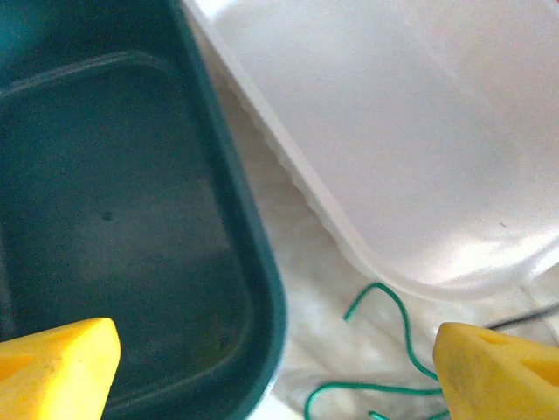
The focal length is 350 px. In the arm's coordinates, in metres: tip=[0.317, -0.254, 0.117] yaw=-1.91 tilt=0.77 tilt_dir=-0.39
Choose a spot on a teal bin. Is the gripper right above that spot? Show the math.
Teal bin: pixel (113, 219)
Where the gripper would land: (271, 334)
Offset right in the picture ~ -0.092 m
Offset up in the picture ~ 0.062 m
Picture right, in the arm's axes = (cos(yaw), sin(yaw)) = (cos(-1.91), sin(-1.91)) = (-0.333, -0.943)
Picture up, in the arm's axes = (-sin(yaw), cos(yaw)) = (0.943, -0.333)
Move = offset right * picture right + offset up * picture up = -0.092 * (-0.333, -0.943) + 0.062 * (0.943, -0.333) = (0.089, 0.066) m
Goal = tip + move = (0.317, -0.254) + (0.089, 0.066) = (0.406, -0.188) m
Distance to move = sqrt(0.089**2 + 0.066**2) = 0.111 m
Lined up (within 0.02 m)? 0.111 >= 0.02, so no
